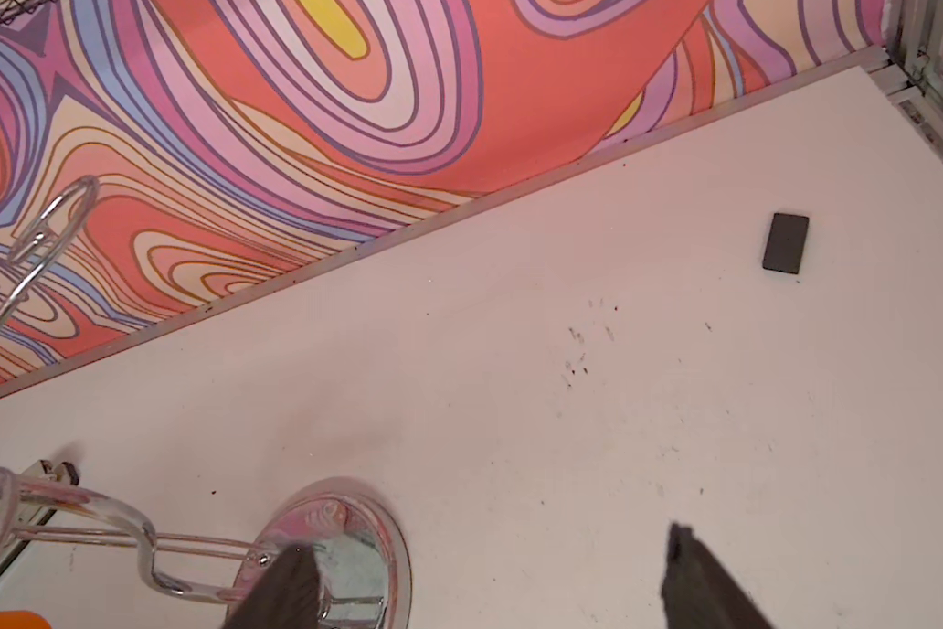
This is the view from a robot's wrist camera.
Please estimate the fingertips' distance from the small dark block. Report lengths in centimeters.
44.3 centimeters.
